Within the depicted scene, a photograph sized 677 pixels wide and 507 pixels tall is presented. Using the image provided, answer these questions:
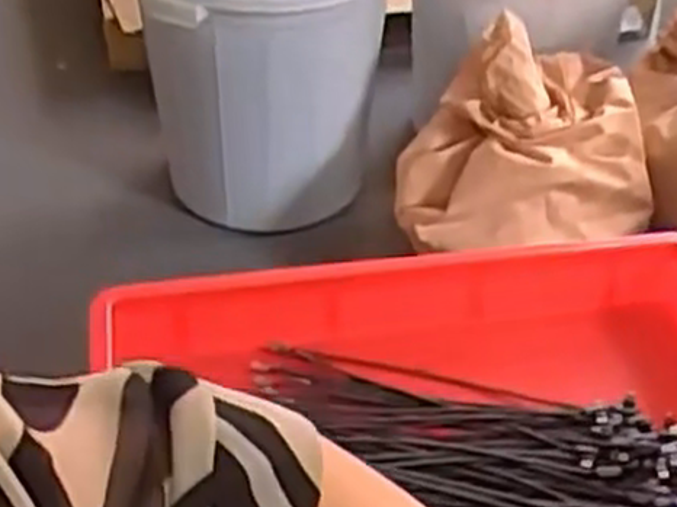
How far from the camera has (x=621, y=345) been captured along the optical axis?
1088mm

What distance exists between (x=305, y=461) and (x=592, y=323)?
79.9 cm

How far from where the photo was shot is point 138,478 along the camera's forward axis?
30.3 centimetres

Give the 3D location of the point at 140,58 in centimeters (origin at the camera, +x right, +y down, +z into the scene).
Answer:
(-38.9, -38.5, 222.5)

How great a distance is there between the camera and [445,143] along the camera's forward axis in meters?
1.699

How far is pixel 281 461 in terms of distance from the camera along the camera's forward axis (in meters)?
0.329

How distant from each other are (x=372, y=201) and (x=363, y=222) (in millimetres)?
41

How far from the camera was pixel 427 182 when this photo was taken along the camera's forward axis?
5.428ft

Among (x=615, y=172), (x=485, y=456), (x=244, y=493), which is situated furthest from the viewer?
(x=615, y=172)

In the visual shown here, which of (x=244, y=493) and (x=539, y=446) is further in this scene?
(x=539, y=446)

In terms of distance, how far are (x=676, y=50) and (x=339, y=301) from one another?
3.208ft

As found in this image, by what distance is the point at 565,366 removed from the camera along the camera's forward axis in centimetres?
110.4

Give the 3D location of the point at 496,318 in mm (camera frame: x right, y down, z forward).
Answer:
(155, 64, 1078)

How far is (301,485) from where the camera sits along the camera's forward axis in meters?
0.329

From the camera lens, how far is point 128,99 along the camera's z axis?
7.533ft

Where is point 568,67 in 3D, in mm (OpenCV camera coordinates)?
(359, -290, 1697)

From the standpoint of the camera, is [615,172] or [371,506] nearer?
[371,506]

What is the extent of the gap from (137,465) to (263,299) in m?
0.719

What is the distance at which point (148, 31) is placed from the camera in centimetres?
208.3

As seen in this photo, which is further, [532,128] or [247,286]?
[532,128]

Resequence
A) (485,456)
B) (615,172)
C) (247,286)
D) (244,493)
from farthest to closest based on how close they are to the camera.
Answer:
(615,172) > (247,286) > (485,456) > (244,493)

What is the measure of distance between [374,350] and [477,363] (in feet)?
0.400
